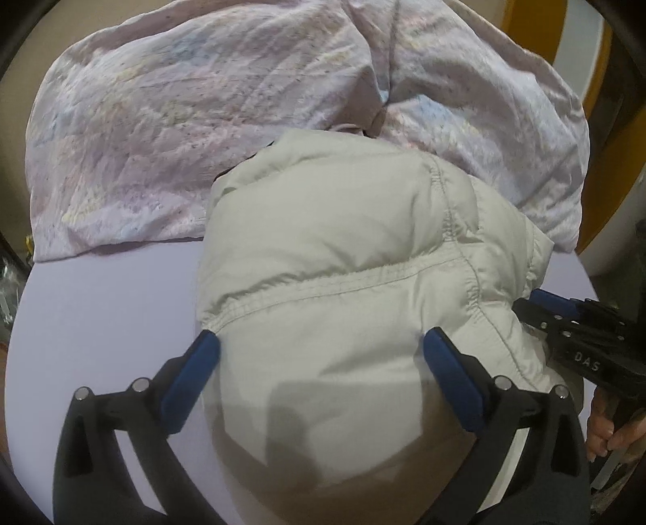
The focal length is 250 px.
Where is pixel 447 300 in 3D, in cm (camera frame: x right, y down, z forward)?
(6.7, 1.9, 11.9)

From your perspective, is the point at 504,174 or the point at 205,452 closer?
the point at 205,452

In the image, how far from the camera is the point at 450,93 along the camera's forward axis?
23.3 cm

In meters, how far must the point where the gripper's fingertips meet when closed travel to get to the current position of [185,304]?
0.168

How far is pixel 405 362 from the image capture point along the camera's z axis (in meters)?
0.104

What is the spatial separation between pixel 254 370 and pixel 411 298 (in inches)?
3.28

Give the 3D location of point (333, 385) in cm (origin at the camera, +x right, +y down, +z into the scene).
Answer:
(0.5, 5.2, 9.6)

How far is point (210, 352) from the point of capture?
0.323 ft

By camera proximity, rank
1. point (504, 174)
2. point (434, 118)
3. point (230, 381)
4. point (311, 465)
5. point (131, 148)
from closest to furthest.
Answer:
point (311, 465) → point (230, 381) → point (131, 148) → point (434, 118) → point (504, 174)

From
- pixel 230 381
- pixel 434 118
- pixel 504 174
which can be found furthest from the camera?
pixel 504 174

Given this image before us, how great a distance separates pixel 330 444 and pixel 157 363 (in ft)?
0.616

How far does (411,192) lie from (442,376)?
9.7cm

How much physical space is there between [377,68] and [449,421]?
333 mm

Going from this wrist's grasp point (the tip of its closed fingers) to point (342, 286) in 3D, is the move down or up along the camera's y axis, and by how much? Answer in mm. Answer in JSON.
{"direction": "up", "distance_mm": 24}

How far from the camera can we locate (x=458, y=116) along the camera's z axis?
0.251 meters

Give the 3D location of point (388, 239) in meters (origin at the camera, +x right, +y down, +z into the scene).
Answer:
(0.034, -0.012, 0.123)

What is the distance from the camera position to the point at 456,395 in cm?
7.6

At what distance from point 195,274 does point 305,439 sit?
21.5 centimetres

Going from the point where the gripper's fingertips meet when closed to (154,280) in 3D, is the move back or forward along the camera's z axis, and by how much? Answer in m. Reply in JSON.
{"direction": "forward", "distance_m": 0.102}

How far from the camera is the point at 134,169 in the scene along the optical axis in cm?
20.8

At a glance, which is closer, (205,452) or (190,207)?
(205,452)

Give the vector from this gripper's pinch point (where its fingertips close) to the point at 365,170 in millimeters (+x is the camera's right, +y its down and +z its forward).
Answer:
(25, -88, 2)

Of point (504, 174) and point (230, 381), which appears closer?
point (230, 381)

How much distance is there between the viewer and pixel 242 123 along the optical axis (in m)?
0.216

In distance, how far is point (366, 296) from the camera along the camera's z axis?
11.7 cm

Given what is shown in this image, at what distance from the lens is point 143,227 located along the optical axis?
239 mm

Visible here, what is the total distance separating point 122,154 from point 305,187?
24.0cm
